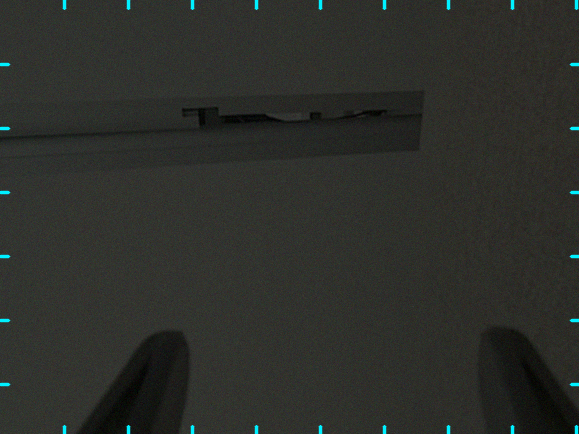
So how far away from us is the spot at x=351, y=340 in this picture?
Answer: 89.2 centimetres or so.
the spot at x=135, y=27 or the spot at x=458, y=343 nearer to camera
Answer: Going with the spot at x=458, y=343.
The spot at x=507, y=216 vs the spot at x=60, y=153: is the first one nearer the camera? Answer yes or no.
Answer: Yes
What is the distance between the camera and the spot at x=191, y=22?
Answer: Roughly 72.4 centimetres.
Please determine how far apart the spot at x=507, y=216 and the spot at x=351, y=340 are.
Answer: About 64.6 centimetres apart.
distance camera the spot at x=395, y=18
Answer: Looks like 74.3 centimetres.
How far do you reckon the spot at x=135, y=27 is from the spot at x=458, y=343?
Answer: They're about 51.6 centimetres apart.
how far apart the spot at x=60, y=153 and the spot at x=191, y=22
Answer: It's about 19.0 centimetres.
